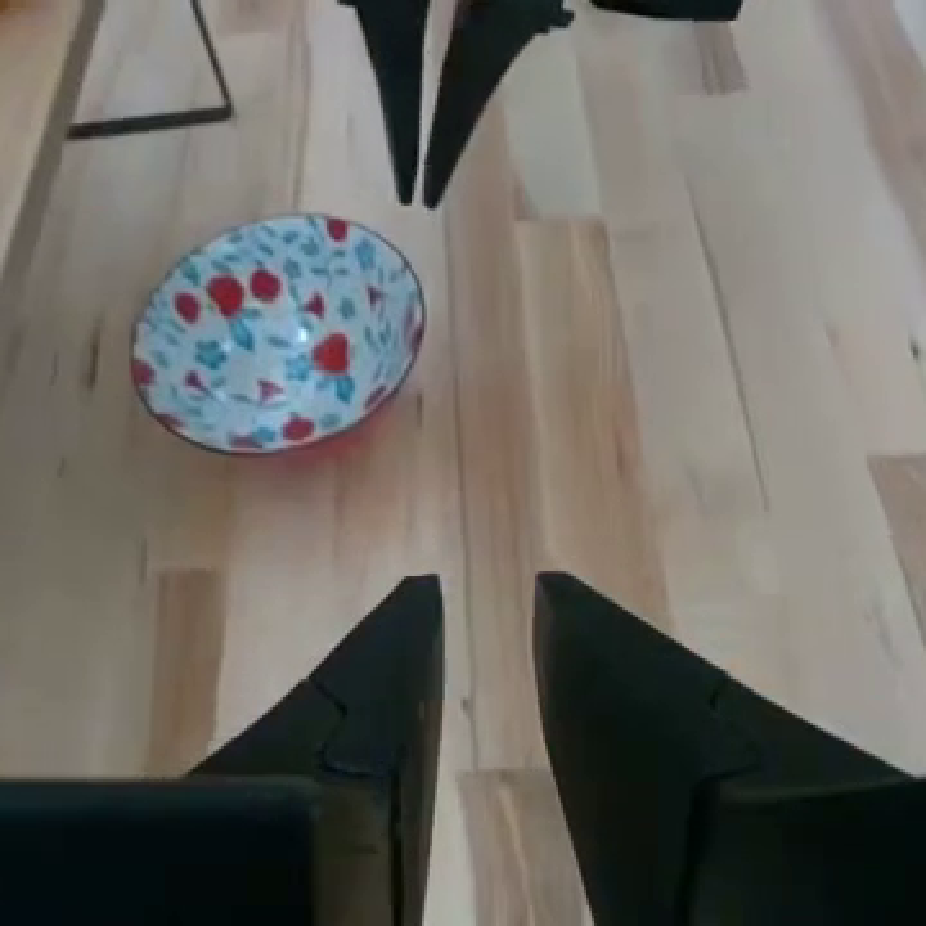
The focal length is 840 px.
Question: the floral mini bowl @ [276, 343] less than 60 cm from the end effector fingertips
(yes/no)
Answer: yes

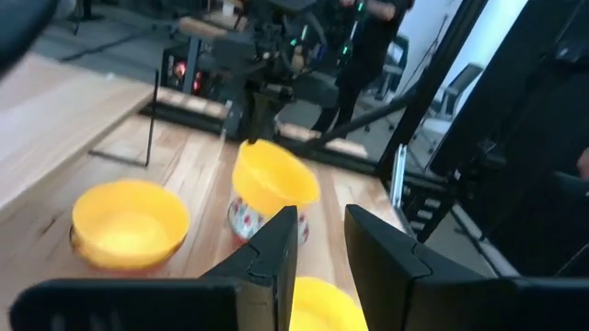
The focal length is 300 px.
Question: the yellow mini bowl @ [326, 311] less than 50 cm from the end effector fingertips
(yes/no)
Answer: yes

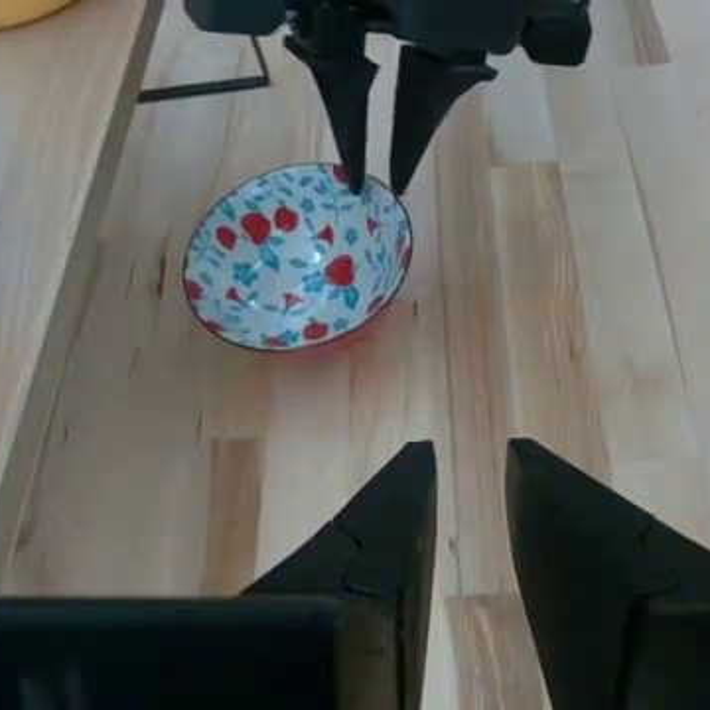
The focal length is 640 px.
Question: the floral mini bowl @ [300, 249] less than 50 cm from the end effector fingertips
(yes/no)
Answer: yes

